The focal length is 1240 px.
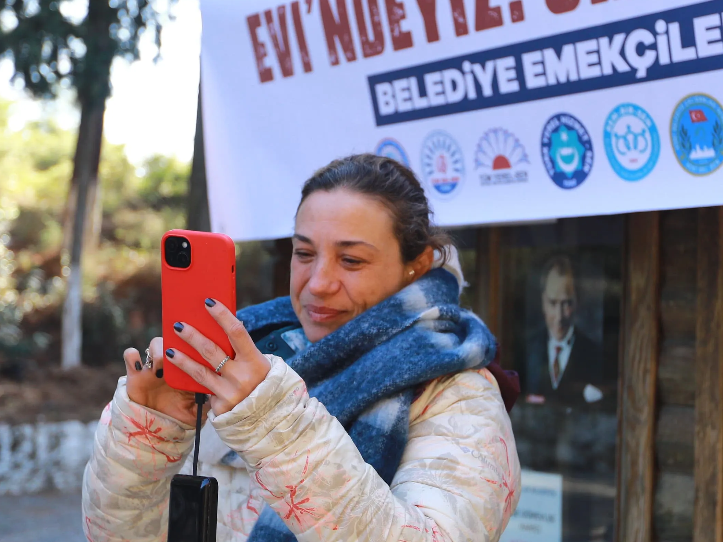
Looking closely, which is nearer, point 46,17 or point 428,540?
point 428,540

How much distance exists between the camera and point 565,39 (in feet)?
11.9

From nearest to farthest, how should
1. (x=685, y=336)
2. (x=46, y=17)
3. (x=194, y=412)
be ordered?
(x=194, y=412) < (x=685, y=336) < (x=46, y=17)

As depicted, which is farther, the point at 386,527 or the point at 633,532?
the point at 633,532

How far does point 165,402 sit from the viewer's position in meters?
2.03

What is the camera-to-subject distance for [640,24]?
3.37 meters

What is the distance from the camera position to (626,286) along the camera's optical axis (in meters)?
4.04

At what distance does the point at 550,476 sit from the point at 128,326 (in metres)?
12.7

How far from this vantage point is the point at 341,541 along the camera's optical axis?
168 cm

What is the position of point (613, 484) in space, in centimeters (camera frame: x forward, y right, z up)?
(410, 83, -71)

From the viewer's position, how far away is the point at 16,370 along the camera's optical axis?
47.6ft

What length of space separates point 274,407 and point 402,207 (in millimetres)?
574

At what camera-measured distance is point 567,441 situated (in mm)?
4329

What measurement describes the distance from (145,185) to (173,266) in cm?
1988

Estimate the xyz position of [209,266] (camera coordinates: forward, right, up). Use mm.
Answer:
(1766, -215, 7)

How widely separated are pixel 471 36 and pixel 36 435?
31.0ft

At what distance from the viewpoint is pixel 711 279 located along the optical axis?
146 inches

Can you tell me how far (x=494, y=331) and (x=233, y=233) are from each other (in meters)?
1.13

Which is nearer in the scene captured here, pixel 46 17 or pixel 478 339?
pixel 478 339

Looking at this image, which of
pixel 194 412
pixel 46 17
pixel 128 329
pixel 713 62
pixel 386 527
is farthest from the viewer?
pixel 128 329

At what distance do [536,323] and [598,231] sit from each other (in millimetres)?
466

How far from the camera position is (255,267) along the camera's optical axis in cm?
1038

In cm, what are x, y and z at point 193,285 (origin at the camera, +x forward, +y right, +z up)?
(175, -24, -2)
